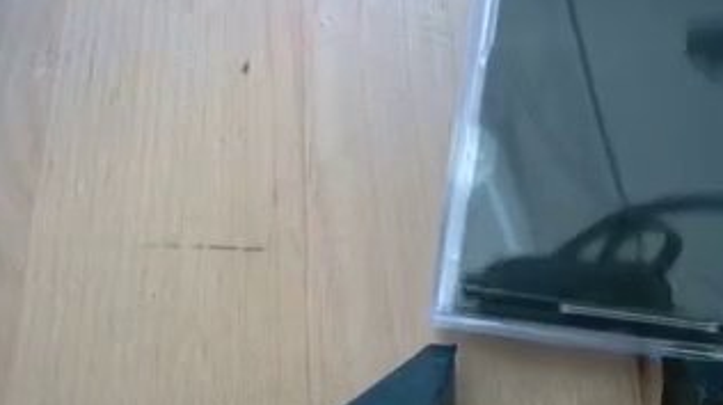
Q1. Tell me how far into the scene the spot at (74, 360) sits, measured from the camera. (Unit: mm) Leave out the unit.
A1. 117

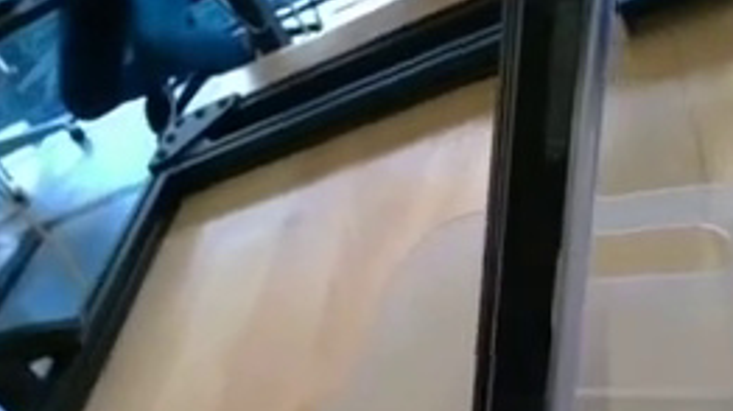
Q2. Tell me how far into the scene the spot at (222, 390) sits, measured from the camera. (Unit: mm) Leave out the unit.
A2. 431

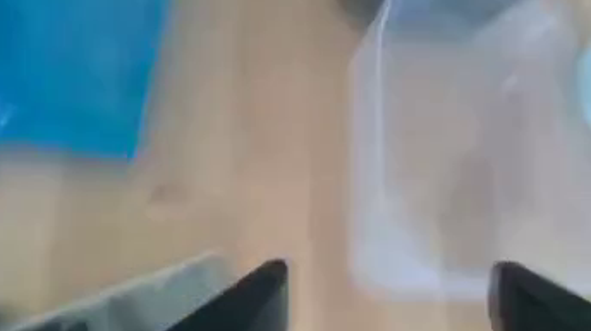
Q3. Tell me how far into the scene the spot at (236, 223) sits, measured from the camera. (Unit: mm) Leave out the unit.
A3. 322

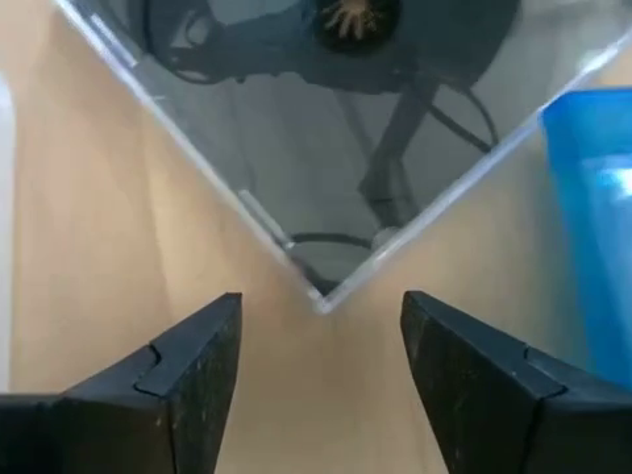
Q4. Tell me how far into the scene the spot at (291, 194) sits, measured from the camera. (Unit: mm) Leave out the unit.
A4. 116

